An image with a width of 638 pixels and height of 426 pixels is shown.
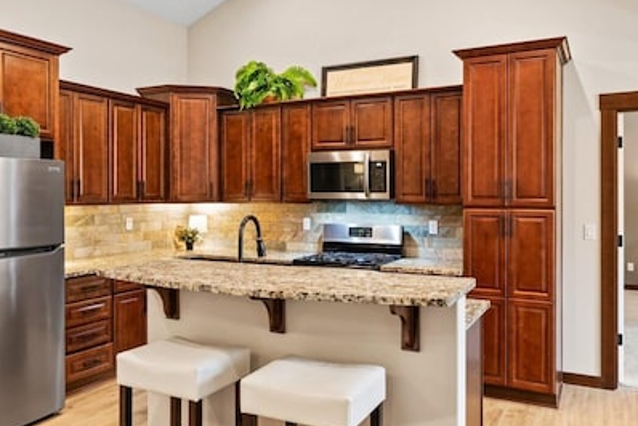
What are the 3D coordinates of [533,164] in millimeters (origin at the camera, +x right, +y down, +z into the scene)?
(1437, -331, 3849)

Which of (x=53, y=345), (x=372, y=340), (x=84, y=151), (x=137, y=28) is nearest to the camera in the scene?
(x=372, y=340)

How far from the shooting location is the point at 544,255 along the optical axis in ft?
12.7

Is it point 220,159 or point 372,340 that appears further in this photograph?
point 220,159

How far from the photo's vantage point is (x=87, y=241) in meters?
4.77

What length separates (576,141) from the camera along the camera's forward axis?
4243 millimetres

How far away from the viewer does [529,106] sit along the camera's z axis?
3832 millimetres

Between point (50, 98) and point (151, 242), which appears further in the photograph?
point (151, 242)

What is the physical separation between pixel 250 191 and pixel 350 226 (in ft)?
3.17

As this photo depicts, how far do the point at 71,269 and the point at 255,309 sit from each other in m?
2.04

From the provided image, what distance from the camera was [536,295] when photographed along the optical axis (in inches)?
154

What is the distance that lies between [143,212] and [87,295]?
4.68ft

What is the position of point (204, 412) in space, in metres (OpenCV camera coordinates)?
(-0.56, 0.96, 2.77)

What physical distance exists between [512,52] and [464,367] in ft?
7.94

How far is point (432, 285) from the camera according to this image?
7.30 ft

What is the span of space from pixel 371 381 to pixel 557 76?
8.80 ft

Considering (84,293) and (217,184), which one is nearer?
(84,293)

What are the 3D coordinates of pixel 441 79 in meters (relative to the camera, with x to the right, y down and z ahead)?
(1.01, -1.11, 4.70)

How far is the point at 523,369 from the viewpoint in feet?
12.9

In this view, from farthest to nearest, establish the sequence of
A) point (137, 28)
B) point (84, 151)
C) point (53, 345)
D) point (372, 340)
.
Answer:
point (137, 28) > point (84, 151) > point (53, 345) > point (372, 340)

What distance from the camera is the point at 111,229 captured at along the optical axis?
5.00 meters

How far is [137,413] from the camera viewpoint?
3769mm

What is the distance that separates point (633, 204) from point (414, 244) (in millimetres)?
5107
